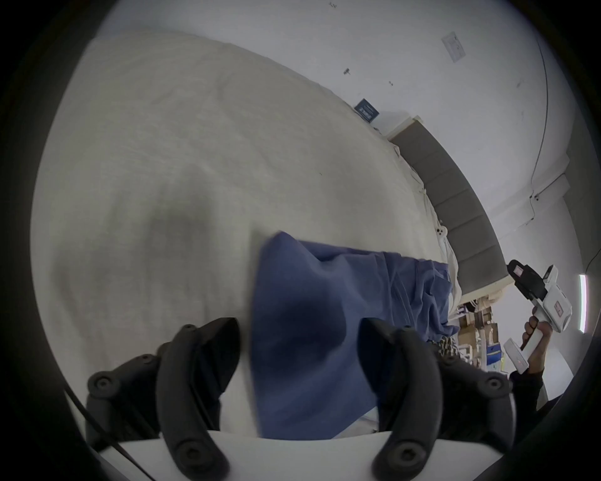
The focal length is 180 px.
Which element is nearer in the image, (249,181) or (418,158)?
(249,181)

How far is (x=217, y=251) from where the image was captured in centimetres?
11.4

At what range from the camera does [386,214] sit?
34.2 cm

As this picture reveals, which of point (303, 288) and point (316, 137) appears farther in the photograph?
point (316, 137)

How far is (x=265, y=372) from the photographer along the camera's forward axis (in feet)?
0.319

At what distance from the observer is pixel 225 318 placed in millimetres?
95

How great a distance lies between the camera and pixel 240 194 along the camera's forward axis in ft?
0.471

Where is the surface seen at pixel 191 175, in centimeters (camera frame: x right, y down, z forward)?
(-8.9, -5.3, 12.0)

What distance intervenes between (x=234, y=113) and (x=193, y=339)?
0.793ft

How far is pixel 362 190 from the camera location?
12.26 inches

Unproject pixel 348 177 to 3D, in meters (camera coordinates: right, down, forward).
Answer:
(0.083, -0.112, 0.293)

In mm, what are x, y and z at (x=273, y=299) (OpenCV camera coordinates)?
(-20, 42, 122)

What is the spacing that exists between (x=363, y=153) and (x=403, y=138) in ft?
2.936

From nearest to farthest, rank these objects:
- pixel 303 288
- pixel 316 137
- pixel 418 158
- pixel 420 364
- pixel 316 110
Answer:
pixel 420 364
pixel 303 288
pixel 316 137
pixel 316 110
pixel 418 158

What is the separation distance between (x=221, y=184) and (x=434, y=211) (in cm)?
96.9

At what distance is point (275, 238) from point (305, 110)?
341mm

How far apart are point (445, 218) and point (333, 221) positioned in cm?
88.0

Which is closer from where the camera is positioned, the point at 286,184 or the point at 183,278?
the point at 183,278

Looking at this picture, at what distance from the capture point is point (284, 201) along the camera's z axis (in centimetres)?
17.3

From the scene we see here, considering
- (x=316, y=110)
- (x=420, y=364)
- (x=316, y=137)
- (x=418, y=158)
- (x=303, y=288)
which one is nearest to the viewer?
(x=420, y=364)

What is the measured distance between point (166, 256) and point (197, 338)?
0.186ft

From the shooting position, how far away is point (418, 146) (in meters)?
0.871

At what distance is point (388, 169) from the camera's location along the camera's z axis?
0.534m
